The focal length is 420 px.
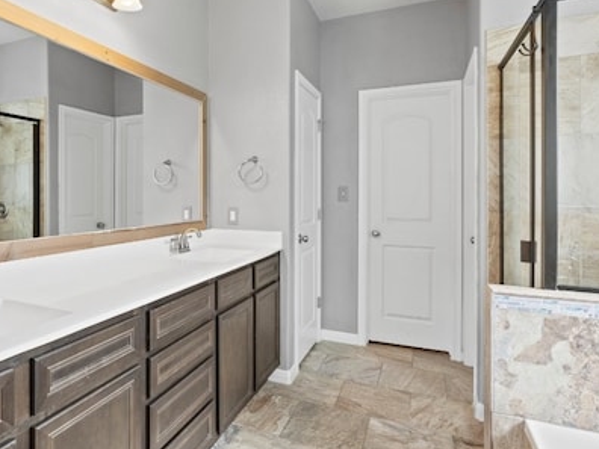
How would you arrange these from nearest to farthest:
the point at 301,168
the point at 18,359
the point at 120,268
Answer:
the point at 18,359, the point at 120,268, the point at 301,168

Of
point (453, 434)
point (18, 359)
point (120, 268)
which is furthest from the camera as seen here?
point (453, 434)

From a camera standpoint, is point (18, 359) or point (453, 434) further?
point (453, 434)

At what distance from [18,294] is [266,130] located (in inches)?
69.6

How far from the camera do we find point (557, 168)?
1866mm

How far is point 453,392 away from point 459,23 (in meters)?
2.54

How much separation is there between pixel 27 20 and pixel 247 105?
148 cm

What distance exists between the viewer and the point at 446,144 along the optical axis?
3.30 meters

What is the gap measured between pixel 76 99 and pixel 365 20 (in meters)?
2.49

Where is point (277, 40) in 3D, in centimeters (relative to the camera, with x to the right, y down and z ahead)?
(-16, -119, 265)

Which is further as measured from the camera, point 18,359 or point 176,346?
point 176,346

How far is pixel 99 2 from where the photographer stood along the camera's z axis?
1.77 metres

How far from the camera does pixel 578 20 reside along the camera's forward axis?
217 centimetres

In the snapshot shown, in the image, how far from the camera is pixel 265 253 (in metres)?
2.50

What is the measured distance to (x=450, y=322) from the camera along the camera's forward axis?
133 inches

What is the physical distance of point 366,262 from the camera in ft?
11.5

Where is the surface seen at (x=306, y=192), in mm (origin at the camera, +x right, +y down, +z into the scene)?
(26, -236, 3068)

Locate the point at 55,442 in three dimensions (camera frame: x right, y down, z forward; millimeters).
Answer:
(-640, 569, 1022)

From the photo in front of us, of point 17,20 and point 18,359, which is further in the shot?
point 17,20

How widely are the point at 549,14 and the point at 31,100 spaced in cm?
204

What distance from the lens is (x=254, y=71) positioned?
2.70 meters

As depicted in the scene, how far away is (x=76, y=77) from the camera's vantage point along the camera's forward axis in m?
1.68

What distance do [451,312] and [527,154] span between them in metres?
1.54
